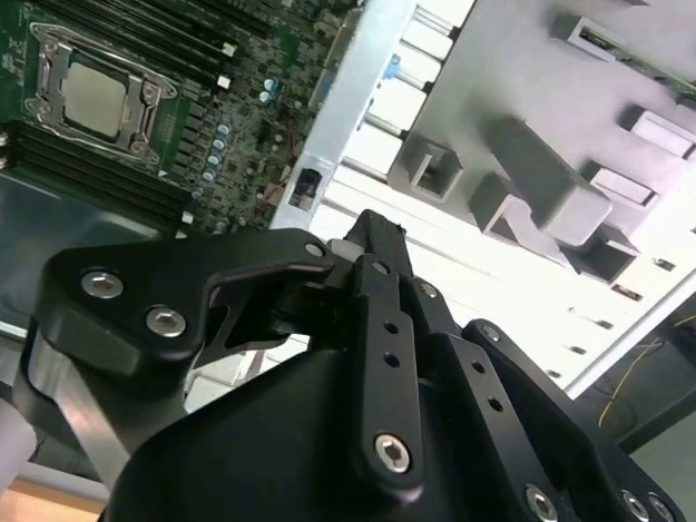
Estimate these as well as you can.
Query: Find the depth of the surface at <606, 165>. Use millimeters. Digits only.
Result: 347
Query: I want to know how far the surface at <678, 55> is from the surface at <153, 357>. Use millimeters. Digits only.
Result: 385
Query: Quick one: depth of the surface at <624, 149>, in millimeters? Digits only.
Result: 340
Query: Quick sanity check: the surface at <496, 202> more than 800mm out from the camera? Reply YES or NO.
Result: NO
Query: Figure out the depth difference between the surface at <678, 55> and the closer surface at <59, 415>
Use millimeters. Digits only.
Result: 222
